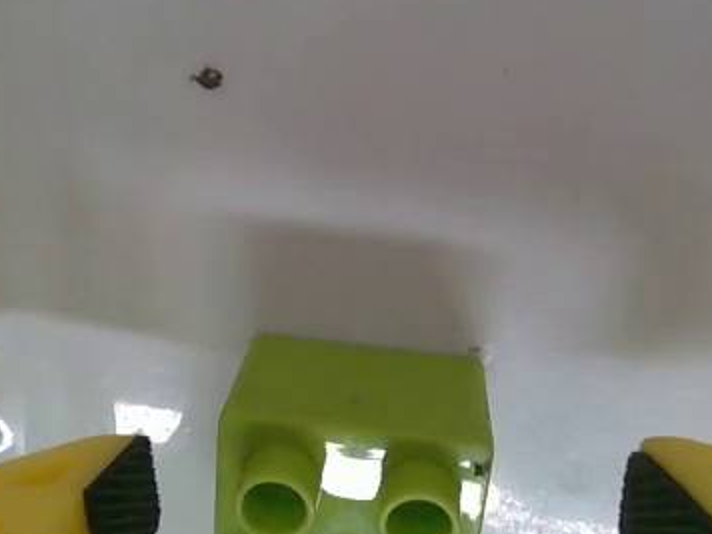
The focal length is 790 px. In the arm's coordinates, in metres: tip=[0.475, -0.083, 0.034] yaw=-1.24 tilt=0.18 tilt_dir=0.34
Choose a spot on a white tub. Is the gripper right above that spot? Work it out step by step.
White tub: pixel (549, 1)
Where the gripper would land: (388, 473)
Offset right in the image ≈ 0.020 m
Offset up in the image ≈ 0.055 m
Image right, in the arm's axes = (cos(yaw), sin(yaw)) = (cos(-1.24), sin(-1.24)) = (0.325, -0.946)
Image up, in the arm's axes = (-sin(yaw), cos(yaw)) = (0.946, 0.325)
Move = offset right · image right + offset up · image up = 0.020 · (0.325, -0.946) + 0.055 · (0.946, 0.325) = (0.059, -0.001) m
Target = tip + move = (0.475, -0.083) + (0.059, -0.001) = (0.534, -0.084) m
Length of the move = √(0.059² + (-0.001)²) = 0.059 m
Lined up (within 0.02 m)? 0.059 ≥ 0.02, so no
